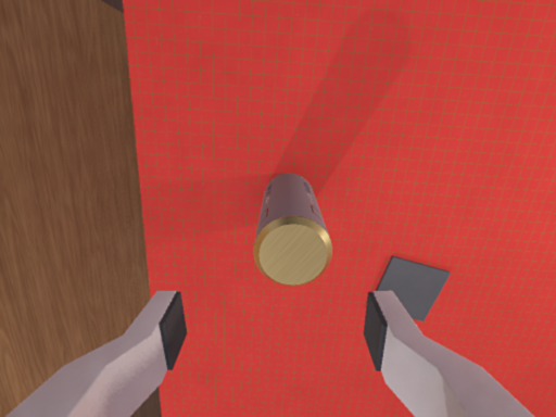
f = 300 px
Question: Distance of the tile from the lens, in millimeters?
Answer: 353mm

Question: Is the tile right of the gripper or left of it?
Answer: right

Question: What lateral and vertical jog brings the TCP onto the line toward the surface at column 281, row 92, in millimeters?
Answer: right 2mm, then up 88mm

